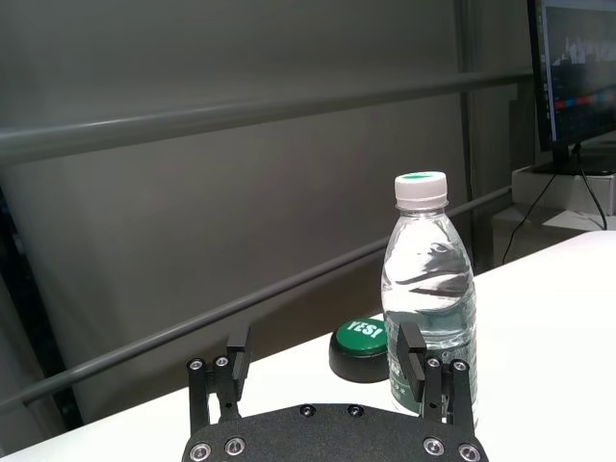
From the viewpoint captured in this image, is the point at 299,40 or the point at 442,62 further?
the point at 442,62

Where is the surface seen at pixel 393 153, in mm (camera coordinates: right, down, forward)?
(269, -235, 1152)

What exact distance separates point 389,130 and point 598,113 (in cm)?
54.4

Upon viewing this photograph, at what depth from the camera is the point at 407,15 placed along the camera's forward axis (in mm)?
1101

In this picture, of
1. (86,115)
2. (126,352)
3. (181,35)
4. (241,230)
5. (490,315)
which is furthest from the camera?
(241,230)

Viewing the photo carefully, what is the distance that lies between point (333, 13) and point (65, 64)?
636mm

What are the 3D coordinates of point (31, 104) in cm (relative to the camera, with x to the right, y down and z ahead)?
(-48.0, -22.1, 65.6)

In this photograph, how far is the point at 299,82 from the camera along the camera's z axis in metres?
0.939

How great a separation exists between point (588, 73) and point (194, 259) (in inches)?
42.39

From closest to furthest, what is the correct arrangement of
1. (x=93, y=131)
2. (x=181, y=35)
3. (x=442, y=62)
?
(x=93, y=131) < (x=181, y=35) < (x=442, y=62)

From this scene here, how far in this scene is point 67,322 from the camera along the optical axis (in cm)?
75.1

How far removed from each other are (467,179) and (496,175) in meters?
0.186

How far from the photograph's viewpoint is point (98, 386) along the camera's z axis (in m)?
0.801

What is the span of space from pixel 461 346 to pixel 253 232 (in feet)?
2.412

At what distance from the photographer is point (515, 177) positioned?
45.31 inches

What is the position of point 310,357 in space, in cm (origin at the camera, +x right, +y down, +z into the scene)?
(0.7, 15.2, 45.1)

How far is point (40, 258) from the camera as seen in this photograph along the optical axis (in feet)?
2.341

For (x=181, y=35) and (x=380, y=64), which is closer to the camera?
(x=181, y=35)

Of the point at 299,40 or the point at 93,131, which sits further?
the point at 299,40

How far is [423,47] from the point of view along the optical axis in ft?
3.789

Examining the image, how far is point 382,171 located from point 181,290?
2.184ft

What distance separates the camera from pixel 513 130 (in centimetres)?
121.6

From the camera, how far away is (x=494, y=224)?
109.9 centimetres
